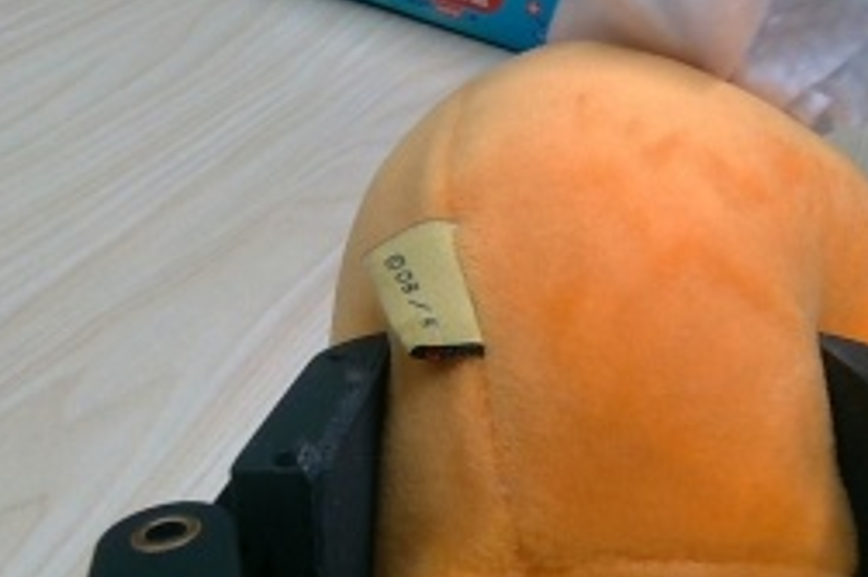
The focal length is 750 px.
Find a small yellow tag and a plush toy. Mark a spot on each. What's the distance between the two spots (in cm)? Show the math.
Small yellow tag: pixel (427, 288), depth: about 8.5 cm
Plush toy: pixel (644, 426), depth: about 7.9 cm
Difference in the image plane: about 2.8 cm
Depth difference = 8.5 - 7.9 = 0.6 cm
Straight-line distance = sqrt(difference in the image plane^2 + depth difference^2) = sqrt(2.8^2 + 0.6^2) = 2.9 cm
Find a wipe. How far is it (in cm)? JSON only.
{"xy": [769, 1], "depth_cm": 11.5}
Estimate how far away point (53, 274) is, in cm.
22.3
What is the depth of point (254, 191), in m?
0.26
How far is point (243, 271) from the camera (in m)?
0.23
